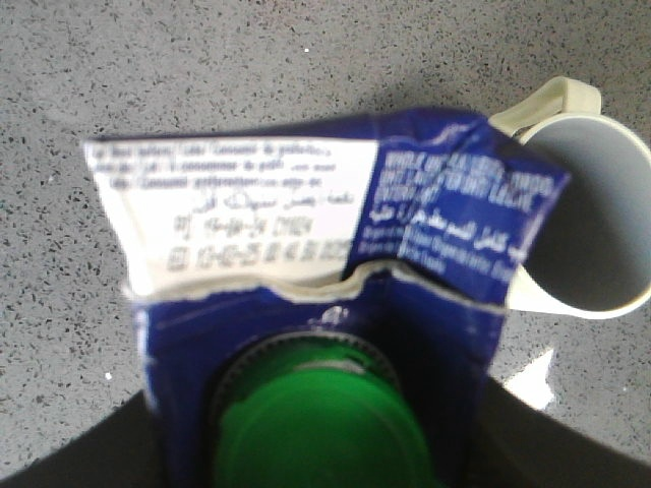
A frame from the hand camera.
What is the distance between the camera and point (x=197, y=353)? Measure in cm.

7.4 cm

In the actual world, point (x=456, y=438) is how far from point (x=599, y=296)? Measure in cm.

16.0 cm

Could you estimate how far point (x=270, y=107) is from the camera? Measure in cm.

29.0 cm

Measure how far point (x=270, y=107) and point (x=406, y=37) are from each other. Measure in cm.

10.0 cm

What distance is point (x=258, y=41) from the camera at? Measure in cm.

29.5 cm

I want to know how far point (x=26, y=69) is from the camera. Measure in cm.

26.5 cm

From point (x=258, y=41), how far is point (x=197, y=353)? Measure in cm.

25.5 cm

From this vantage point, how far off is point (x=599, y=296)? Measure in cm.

21.2 cm

